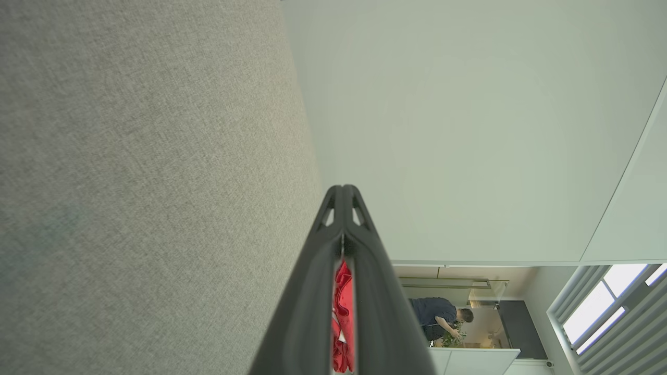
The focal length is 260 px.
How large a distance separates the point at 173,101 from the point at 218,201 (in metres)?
0.075

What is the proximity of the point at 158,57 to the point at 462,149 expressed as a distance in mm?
756

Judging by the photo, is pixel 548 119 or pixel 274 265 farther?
pixel 548 119

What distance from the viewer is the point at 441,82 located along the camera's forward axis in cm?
63.9

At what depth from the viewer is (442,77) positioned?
24.87 inches

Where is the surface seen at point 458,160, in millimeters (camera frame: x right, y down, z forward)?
(371, -50, 749)

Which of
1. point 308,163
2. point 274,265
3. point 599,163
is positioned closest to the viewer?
point 274,265

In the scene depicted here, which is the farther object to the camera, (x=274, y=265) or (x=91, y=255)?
(x=274, y=265)

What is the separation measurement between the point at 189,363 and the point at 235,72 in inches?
8.73

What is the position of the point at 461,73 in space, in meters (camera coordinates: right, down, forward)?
(0.317, -0.258, 0.621)

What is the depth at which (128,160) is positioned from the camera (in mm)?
127

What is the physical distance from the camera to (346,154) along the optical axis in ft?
2.586

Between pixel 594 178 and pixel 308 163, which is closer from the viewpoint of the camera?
pixel 308 163

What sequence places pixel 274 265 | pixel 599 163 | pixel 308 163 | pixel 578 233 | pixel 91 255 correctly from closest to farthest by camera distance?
pixel 91 255 → pixel 274 265 → pixel 308 163 → pixel 599 163 → pixel 578 233

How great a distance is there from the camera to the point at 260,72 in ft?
0.826

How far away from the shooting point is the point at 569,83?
0.597 meters

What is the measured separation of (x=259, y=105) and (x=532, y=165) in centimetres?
81.1

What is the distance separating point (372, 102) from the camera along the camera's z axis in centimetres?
69.0

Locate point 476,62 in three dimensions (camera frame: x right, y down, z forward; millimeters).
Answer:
(344, -278, 603)

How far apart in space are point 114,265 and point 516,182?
3.036 ft

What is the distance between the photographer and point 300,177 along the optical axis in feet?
1.133

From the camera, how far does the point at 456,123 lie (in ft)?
2.265

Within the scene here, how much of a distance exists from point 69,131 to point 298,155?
0.813 ft
